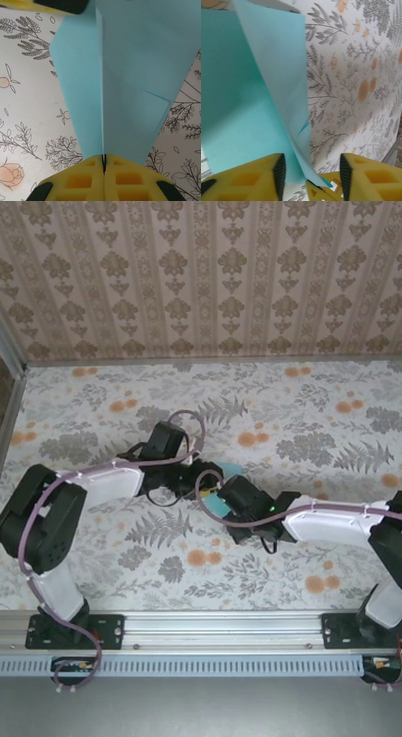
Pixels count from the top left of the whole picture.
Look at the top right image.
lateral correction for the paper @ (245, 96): left
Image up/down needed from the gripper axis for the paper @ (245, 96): up
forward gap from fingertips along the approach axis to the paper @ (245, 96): 1.5 in
